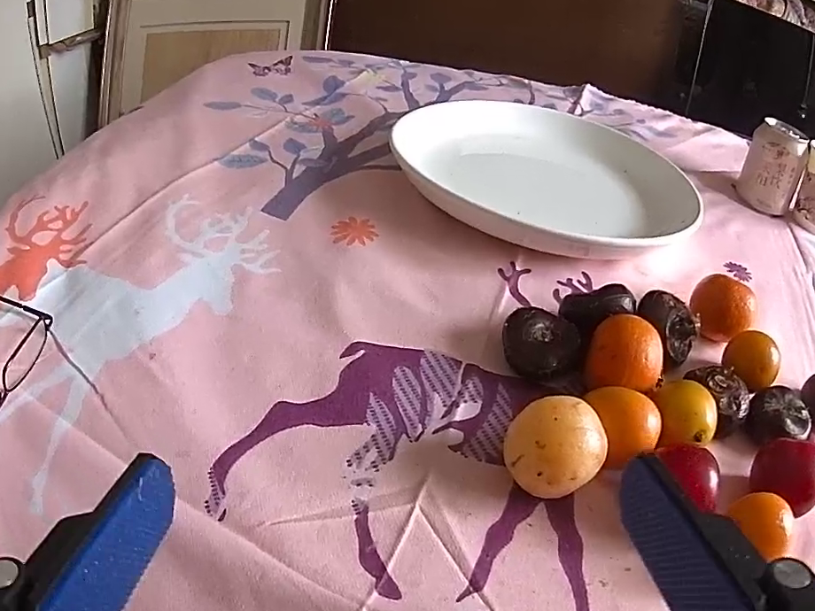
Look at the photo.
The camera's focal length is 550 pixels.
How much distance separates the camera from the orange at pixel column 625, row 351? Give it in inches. 9.4 inches
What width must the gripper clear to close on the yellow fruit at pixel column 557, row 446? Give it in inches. 1.7 inches
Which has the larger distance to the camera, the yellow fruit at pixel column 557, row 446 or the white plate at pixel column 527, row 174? the white plate
